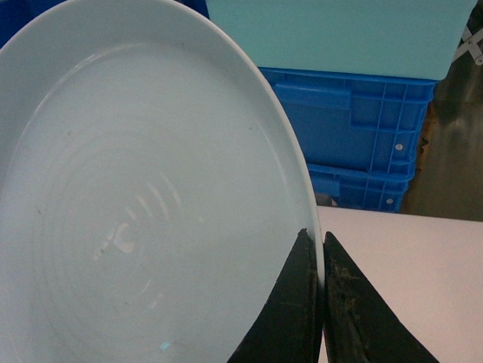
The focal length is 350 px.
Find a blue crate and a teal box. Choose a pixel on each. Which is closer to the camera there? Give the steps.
Blue crate: pixel (353, 121), depth ≈ 50.0 cm
Teal box: pixel (361, 16), depth ≈ 40.6 cm
Comparison: 40.6 < 50.0
Closer: teal box
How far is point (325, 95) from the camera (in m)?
0.47
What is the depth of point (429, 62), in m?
0.42
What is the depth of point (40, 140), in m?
0.15
